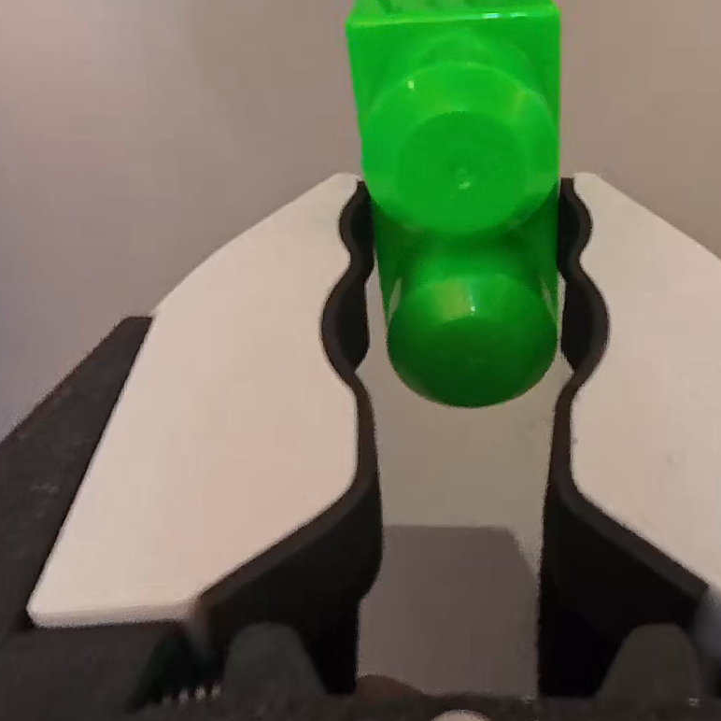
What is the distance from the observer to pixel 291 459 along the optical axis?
0.079 metres

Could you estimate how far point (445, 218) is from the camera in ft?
0.331

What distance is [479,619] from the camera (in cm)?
18.3

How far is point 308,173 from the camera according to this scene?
254 mm

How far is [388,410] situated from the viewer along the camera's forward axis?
210 millimetres

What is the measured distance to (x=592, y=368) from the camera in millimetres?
85

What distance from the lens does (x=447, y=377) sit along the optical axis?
0.116 metres
